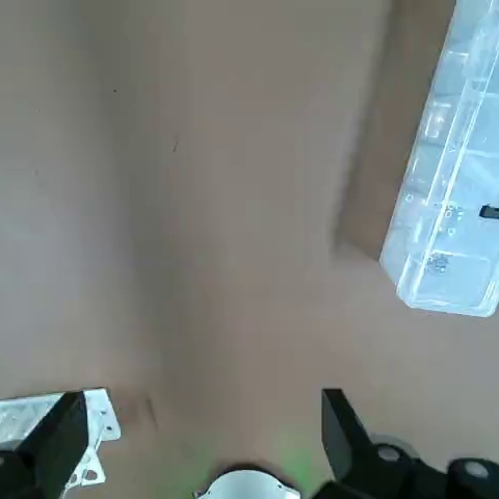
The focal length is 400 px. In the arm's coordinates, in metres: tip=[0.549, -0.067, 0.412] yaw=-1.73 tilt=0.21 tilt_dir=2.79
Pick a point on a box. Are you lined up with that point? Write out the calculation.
Box: pixel (464, 166)
Going straight down, the gripper lands at: (236, 196)
Error right in the image ~ 0.248 m
Error up in the image ~ 0.050 m
Image right, in the arm's axes = (cos(yaw), sin(yaw)) = (cos(-1.73), sin(-1.73)) = (-0.159, -0.987)
Image up, in the arm's axes = (-sin(yaw), cos(yaw)) = (0.987, -0.159)
Move = error right * image right + error up * image up = 0.248 * (-0.159, -0.987) + 0.050 * (0.987, -0.159) = (0.010, -0.253) m
Goal = tip + move = (0.549, -0.067) + (0.010, -0.253) = (0.559, -0.320) m
Distance to move = sqrt(0.010**2 + (-0.253)**2) = 0.253 m
Lined up (within 0.02 m)? 0.253 >= 0.02, so no
